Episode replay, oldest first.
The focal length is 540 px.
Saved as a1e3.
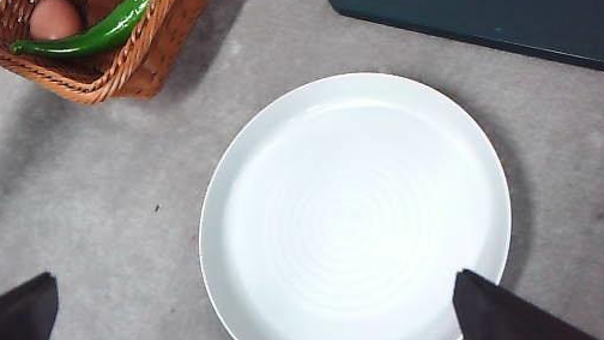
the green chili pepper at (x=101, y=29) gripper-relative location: 127 mm left / 9 mm up / 352 mm forward
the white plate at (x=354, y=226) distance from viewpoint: 320 mm
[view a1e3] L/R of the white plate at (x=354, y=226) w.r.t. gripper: right
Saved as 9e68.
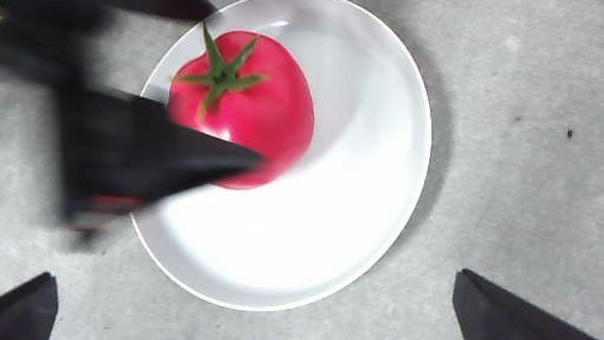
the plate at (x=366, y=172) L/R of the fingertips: right
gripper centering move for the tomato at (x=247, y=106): 4 mm left / 4 mm up
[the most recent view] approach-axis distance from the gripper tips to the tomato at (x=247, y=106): 139 mm
